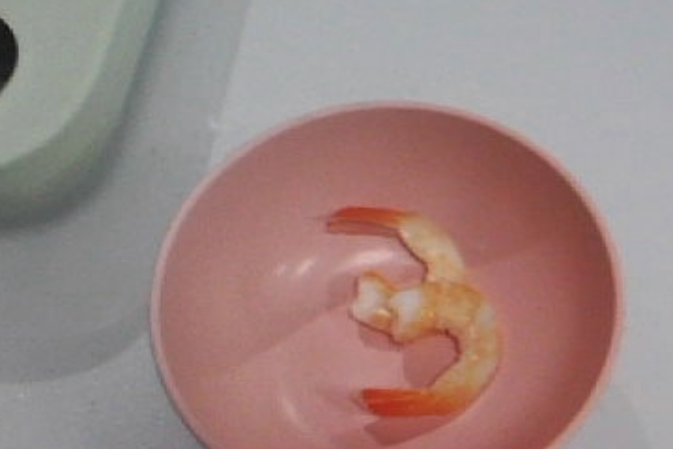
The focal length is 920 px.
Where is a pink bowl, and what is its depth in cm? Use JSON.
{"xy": [266, 360], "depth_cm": 30.5}
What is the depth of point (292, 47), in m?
0.385
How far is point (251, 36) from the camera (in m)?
0.386
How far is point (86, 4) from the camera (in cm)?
31.0
